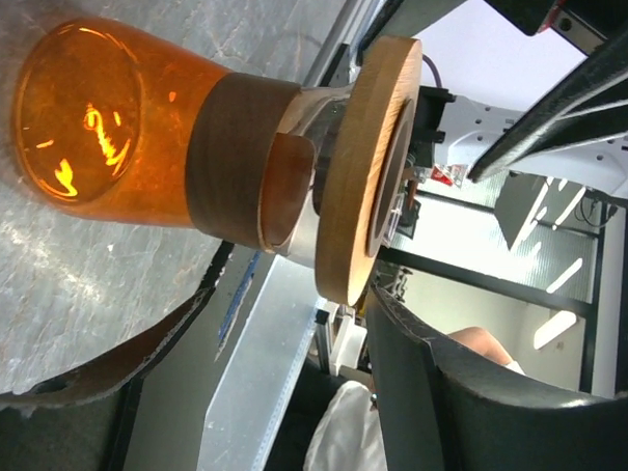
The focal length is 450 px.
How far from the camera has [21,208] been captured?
0.601 ft

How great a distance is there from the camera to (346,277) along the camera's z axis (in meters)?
0.14

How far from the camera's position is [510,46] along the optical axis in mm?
727

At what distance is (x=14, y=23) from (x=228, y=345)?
1.185 ft

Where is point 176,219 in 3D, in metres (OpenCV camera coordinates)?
(-0.054, -0.006, 0.173)

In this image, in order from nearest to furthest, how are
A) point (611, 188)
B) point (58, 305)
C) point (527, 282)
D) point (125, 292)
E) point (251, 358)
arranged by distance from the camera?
point (58, 305) < point (125, 292) < point (611, 188) < point (251, 358) < point (527, 282)

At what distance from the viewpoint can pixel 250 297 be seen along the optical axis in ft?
1.62

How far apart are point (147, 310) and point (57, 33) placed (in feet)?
0.61

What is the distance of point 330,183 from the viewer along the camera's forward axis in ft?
0.42

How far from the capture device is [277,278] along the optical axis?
1.894ft

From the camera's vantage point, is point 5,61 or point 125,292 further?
point 125,292

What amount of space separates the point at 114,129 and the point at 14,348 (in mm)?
117

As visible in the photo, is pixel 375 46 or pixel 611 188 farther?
pixel 611 188

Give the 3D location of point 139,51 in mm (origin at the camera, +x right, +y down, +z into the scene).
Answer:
(-68, -72, 172)

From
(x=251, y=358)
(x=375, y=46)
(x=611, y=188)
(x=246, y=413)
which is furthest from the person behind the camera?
(x=246, y=413)

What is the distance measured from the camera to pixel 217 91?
6.24 inches

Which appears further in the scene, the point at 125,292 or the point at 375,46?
the point at 125,292

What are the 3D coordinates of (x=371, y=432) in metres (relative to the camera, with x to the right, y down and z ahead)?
(0.134, 0.465, 1.055)

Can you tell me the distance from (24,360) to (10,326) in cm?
2.4

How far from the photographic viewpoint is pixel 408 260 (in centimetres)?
430.7

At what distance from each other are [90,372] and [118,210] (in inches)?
4.44

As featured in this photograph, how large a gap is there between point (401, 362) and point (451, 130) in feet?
1.37

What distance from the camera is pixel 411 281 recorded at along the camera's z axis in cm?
434.4
